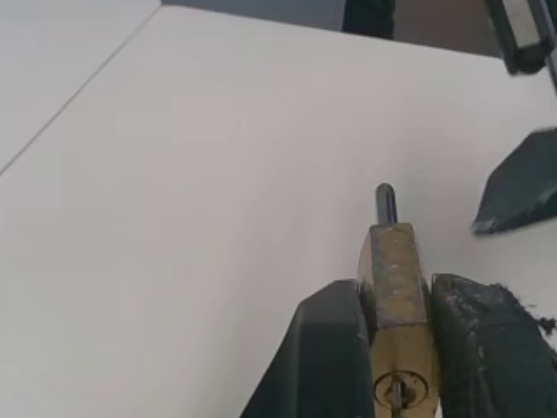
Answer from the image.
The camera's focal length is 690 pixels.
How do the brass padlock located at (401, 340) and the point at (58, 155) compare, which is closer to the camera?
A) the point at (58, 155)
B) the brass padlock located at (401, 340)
B
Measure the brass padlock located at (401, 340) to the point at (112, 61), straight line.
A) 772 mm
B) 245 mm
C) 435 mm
C
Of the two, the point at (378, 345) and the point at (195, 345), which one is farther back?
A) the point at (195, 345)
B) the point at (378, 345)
A
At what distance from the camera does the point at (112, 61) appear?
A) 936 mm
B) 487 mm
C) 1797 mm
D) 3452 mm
B
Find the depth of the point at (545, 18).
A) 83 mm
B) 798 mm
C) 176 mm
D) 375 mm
C
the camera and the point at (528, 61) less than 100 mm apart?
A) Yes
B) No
B
